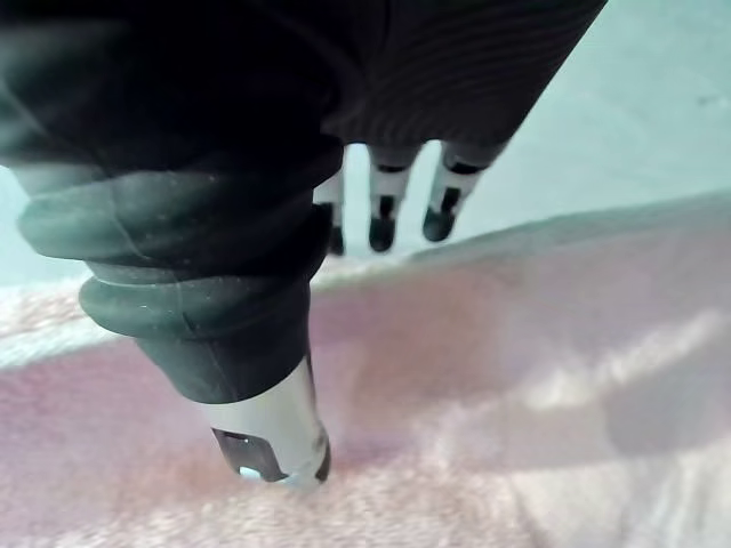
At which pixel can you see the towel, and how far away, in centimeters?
(514, 377), 18.5 centimeters

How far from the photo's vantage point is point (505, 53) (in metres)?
0.065

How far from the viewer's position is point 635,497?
6.63 inches

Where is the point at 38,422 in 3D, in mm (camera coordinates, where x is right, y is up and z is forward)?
(-144, -61, 154)

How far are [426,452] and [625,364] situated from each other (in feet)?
0.412

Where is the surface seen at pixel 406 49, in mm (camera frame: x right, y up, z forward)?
(9, 42, 61)

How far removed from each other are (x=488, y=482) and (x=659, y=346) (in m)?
0.132

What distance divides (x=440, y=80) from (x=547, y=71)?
0.024 m

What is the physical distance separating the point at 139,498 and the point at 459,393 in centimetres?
15.4

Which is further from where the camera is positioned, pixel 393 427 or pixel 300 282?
pixel 393 427

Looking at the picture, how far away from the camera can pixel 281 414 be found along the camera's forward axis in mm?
78

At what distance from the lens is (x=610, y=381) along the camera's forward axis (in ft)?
0.620

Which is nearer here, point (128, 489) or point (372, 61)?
point (372, 61)

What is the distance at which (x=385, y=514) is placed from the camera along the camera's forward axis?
0.156 meters

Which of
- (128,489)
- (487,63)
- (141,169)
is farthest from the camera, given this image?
(128,489)

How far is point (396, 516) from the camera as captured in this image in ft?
0.512

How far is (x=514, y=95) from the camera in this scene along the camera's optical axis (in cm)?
7.8

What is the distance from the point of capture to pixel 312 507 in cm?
15.4
